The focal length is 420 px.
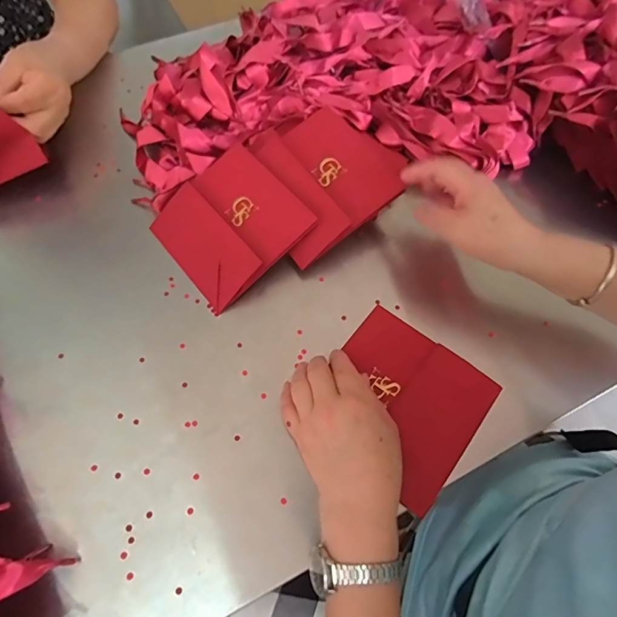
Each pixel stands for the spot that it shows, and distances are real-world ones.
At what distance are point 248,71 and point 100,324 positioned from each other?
328 mm

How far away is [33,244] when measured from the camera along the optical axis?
1.507ft

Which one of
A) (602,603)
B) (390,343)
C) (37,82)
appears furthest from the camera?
(37,82)

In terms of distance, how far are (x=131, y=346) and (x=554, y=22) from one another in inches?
24.15

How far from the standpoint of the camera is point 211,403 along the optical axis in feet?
1.266

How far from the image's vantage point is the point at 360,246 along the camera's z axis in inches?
18.65

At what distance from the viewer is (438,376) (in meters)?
0.392

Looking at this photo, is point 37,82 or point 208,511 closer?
point 208,511

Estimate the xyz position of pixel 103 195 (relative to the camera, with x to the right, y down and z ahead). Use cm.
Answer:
(-24.4, -13.5, 49.6)

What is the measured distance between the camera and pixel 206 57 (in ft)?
1.592

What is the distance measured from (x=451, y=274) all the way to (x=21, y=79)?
0.540m

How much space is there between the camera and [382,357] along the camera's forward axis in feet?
1.315

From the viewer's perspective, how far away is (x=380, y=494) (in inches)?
12.09

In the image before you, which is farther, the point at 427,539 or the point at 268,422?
the point at 427,539

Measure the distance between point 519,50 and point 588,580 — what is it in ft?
1.832

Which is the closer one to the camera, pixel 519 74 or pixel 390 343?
pixel 390 343

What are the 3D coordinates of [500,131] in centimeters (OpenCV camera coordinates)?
(22.8, -20.9, 49.1)

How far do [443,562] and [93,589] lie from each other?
298 millimetres

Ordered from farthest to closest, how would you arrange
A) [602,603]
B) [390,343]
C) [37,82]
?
[37,82]
[390,343]
[602,603]

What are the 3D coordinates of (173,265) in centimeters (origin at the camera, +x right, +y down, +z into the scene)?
(-14.7, -4.6, 45.2)

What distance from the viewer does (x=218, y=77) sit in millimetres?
475

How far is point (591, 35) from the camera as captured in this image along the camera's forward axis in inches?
19.79

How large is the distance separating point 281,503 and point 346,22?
0.553m
